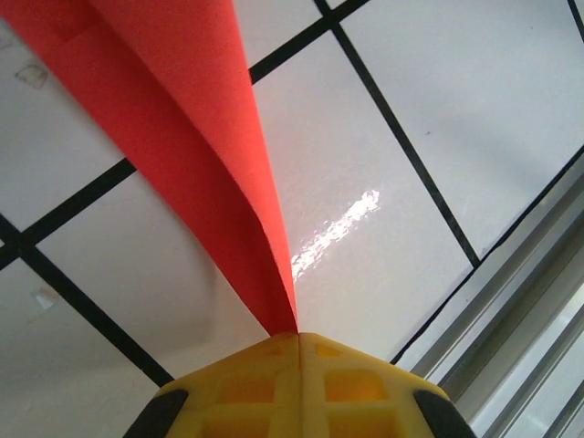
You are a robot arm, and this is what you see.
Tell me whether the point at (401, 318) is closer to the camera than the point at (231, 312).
No
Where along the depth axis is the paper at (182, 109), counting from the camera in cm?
Approx. 8.6 cm
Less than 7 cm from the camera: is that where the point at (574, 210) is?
No
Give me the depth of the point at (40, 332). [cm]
Approx. 8.3 cm
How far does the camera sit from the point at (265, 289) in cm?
Approx. 10.0 cm
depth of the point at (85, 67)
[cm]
Approx. 8.1 cm
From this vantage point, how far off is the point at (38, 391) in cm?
Approx. 8.4 cm
